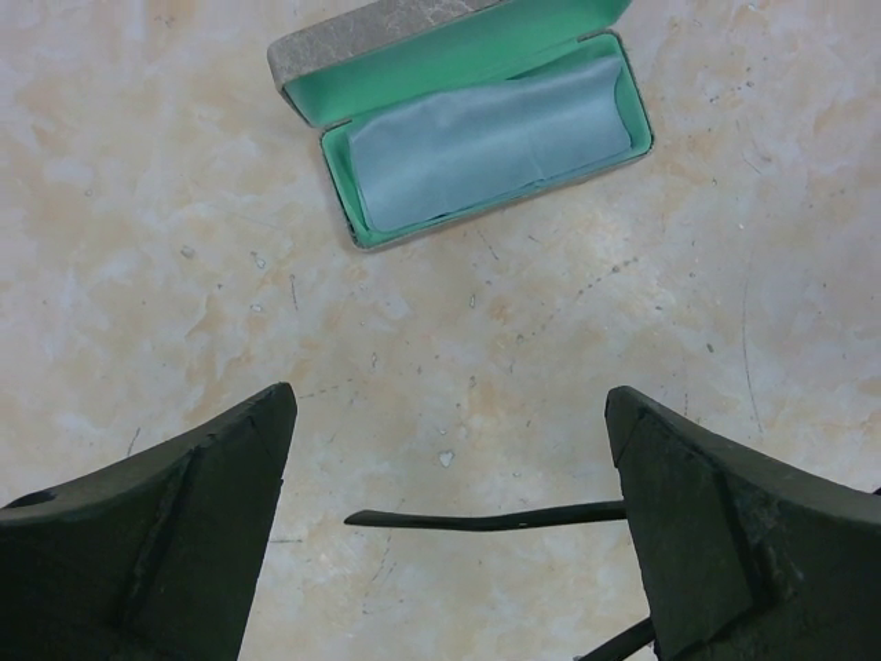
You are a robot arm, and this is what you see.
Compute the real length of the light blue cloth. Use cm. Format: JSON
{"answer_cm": 13.9}
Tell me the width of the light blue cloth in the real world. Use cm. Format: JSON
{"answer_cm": 5.6}
